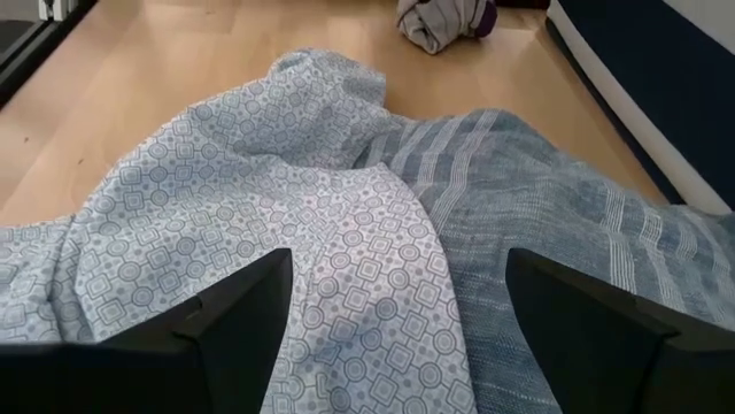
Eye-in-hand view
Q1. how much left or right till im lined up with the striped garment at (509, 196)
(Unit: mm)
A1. right by 48 millimetres

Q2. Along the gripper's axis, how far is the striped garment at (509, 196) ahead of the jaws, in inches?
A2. 2.0 inches

